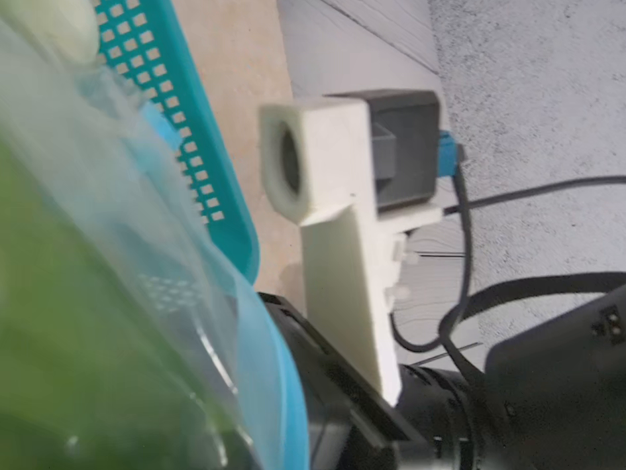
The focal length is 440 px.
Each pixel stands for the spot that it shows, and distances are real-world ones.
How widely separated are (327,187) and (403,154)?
2.3cm

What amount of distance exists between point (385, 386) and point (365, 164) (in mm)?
60

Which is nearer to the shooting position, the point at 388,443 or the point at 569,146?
the point at 388,443

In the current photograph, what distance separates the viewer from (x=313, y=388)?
0.394 feet

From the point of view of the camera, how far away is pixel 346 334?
0.136m

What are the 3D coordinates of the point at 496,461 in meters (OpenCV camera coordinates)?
(0.063, 0.074, 0.161)

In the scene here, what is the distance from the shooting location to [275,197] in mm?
123

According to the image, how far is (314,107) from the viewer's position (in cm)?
10.2

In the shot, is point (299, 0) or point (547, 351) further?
point (299, 0)

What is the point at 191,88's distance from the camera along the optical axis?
11.07 inches

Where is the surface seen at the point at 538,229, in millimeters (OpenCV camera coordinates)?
(299, -7, 621)

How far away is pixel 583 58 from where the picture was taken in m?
0.573

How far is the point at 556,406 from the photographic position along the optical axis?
0.140m

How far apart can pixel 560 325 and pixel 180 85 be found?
24.2cm

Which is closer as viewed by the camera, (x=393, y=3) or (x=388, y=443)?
(x=388, y=443)

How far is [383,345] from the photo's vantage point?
12.6 cm

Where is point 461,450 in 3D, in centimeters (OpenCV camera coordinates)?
(5.0, 6.9, 15.6)

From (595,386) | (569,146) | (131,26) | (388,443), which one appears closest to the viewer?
(388,443)

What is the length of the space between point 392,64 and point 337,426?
608 mm

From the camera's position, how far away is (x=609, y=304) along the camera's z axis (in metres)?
0.139

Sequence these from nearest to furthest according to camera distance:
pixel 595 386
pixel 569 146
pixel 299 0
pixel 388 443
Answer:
1. pixel 388 443
2. pixel 595 386
3. pixel 569 146
4. pixel 299 0

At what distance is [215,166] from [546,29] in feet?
1.632

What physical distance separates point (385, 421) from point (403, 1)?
62.7 centimetres
